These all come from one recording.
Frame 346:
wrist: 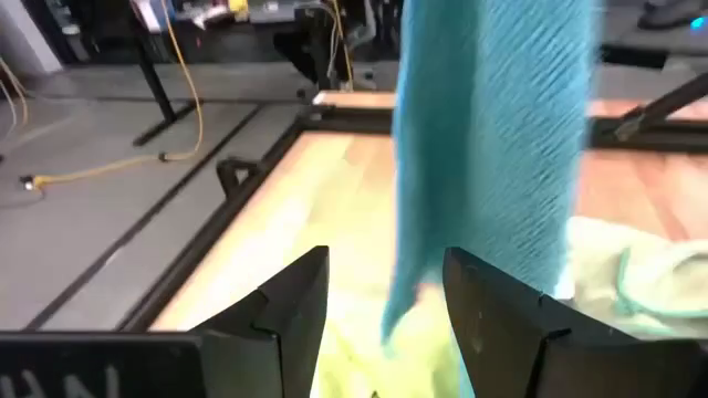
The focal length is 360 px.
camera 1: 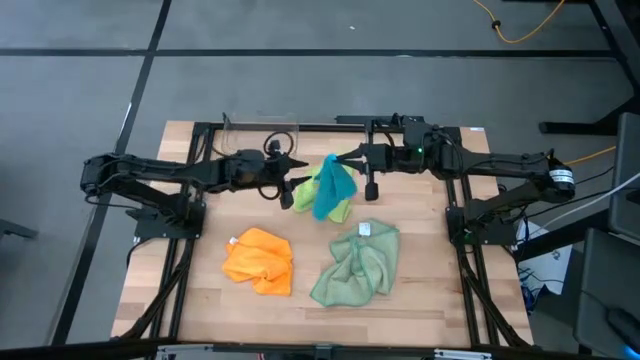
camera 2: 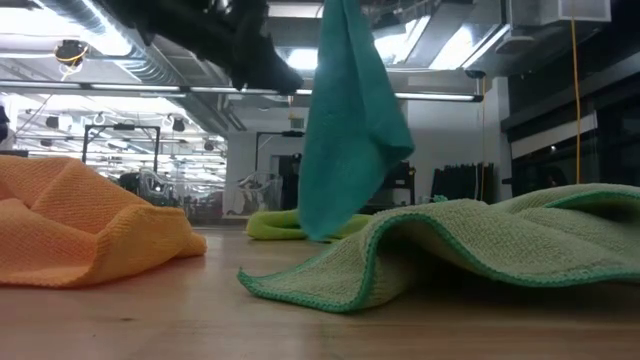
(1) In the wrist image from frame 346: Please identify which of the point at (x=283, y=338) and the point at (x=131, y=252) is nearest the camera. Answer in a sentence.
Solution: Comparing the point at (x=283, y=338) and the point at (x=131, y=252), the smaller distance from the camera belongs to the point at (x=283, y=338).
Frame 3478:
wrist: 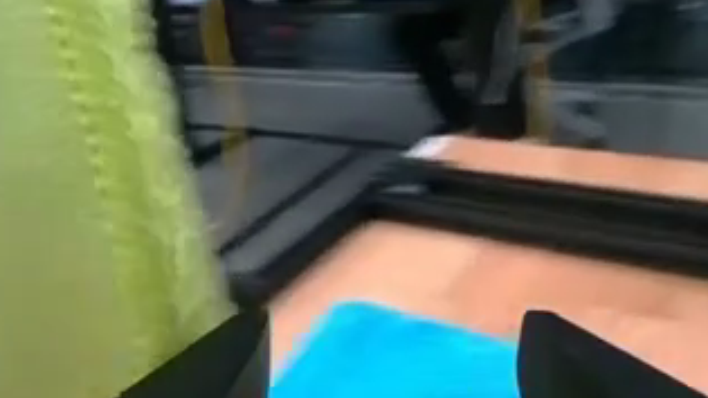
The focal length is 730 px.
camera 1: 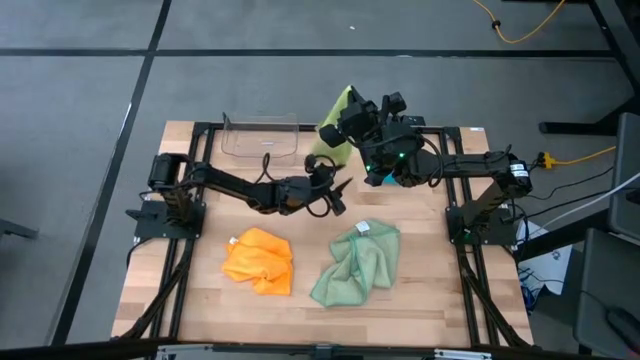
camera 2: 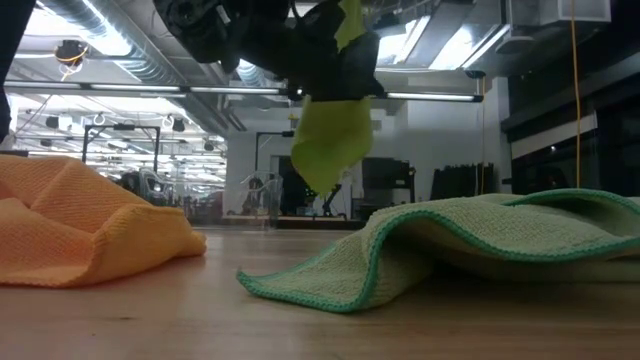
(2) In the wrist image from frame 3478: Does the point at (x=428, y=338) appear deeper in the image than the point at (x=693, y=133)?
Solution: No.
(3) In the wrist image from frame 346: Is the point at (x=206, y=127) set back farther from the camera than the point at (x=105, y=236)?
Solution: Yes.
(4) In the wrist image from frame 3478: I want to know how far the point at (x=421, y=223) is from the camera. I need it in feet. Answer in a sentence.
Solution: The depth at the point at (x=421, y=223) is 1.9 feet.
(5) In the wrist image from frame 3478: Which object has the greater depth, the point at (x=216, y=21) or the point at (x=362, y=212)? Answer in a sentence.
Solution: Depth comparison of the point at (x=216, y=21) and the point at (x=362, y=212): the farther is the point at (x=216, y=21).
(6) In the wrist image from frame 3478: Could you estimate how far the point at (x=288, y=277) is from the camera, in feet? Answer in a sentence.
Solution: The camera is separated from the point at (x=288, y=277) by 1.7 feet.
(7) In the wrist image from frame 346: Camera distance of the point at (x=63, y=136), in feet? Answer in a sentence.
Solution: The point at (x=63, y=136) sits 9.2 feet from the camera.
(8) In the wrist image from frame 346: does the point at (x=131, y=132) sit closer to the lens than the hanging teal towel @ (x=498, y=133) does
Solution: No.
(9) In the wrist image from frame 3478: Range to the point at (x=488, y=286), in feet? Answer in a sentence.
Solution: The photo places the point at (x=488, y=286) at a depth of 1.6 feet.
